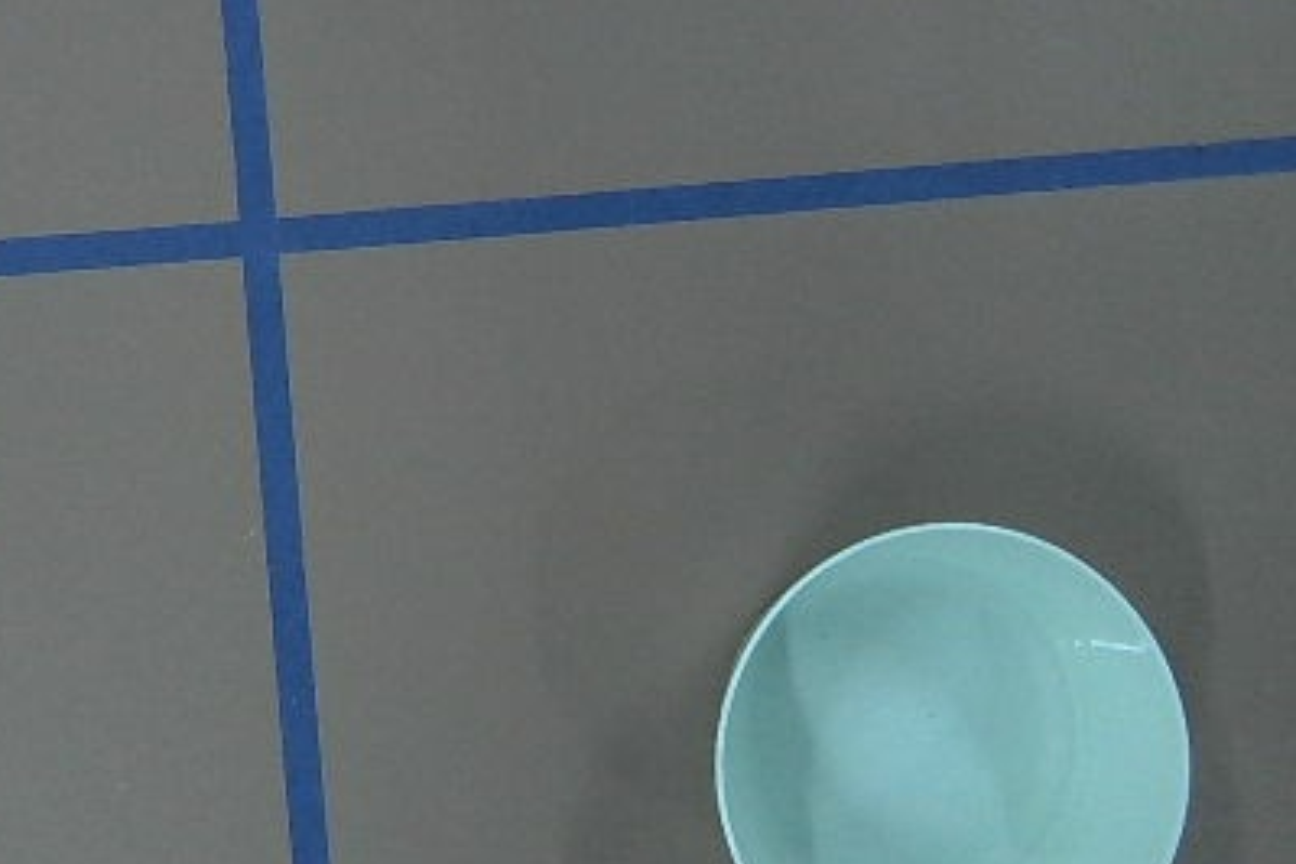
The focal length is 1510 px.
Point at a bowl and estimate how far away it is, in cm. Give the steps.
Position in the image: (953, 729)
Opposite edges: (716, 768), (1187, 768)
Apparent size = 1187 - 716 = 471 px
Real size ≈ 11.9 cm
Depth = focal length · real size / apparent size = 1510 · 11.9 / 471 = 38.2 cm
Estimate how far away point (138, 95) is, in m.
0.41
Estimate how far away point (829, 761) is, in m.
0.42
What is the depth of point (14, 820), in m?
0.41
